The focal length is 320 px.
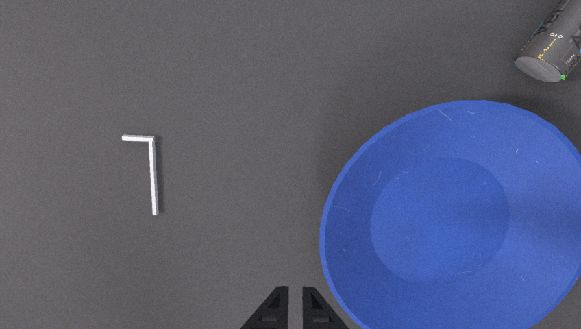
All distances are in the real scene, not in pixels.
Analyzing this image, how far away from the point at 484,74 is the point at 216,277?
0.210 m

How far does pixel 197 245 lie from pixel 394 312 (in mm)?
134

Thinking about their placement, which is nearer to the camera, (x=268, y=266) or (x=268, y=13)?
(x=268, y=13)

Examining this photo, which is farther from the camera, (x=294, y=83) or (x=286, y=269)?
(x=286, y=269)

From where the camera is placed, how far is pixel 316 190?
20.1 centimetres

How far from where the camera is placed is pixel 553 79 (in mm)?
170

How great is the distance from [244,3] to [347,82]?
7.3 cm

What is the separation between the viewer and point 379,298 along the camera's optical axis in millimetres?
202

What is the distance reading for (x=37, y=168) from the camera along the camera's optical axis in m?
0.199

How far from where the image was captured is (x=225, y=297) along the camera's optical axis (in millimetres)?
219

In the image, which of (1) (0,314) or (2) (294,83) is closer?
(2) (294,83)

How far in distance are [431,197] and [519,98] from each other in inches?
3.00

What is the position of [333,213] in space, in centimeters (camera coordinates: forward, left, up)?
(18.0, -2.4, -2.8)

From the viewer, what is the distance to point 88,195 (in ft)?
0.666

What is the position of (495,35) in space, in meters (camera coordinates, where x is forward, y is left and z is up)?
(0.179, -0.116, 0.073)

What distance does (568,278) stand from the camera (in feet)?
0.610

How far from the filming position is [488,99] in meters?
0.187
